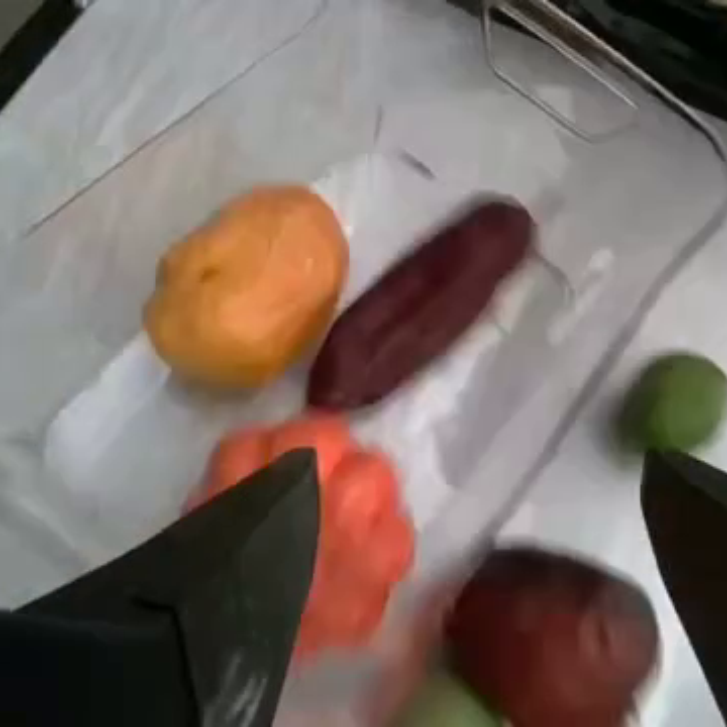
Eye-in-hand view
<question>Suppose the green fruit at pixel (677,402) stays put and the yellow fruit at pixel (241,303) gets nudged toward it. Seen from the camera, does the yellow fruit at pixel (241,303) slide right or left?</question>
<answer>right</answer>
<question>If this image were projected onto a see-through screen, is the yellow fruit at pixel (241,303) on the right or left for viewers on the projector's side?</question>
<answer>left</answer>
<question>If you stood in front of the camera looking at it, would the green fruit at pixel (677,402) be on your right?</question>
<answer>no</answer>
